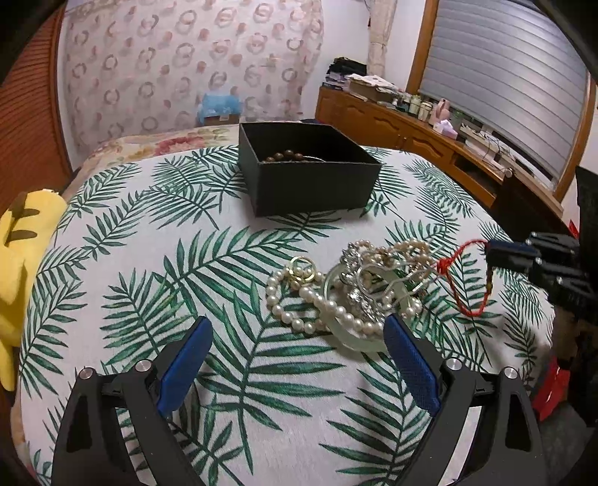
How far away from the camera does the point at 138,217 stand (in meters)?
0.193

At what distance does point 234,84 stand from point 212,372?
7.116 feet

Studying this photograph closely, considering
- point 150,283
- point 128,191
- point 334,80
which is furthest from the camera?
point 334,80

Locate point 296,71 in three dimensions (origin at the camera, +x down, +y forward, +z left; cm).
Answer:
(-167.9, 162.6, 2.0)

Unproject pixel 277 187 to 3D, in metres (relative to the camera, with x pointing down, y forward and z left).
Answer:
(-0.058, 0.194, 0.019)

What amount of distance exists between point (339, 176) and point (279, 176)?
5.9 centimetres

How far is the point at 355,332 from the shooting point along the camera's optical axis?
136 mm

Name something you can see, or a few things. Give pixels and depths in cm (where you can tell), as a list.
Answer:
- small gold ring [304, 268]
- pale green jade bangle [347, 332]
- open black square cardboard box [310, 175]: 19.4 cm
- red braided cord bracelet [458, 280]
- leaf-printed white tablecloth [149, 232]: 18.1 cm

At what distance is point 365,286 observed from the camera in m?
0.163

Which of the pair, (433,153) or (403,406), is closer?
(403,406)

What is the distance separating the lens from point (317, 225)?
0.219m

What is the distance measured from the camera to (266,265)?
0.177 metres

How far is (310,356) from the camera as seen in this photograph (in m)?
0.133

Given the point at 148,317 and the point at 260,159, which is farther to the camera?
the point at 260,159

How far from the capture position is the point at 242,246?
18.6cm

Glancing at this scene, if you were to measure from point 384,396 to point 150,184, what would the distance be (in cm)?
31.7

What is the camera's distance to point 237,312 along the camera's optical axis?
147 millimetres

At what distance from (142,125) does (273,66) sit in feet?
4.085
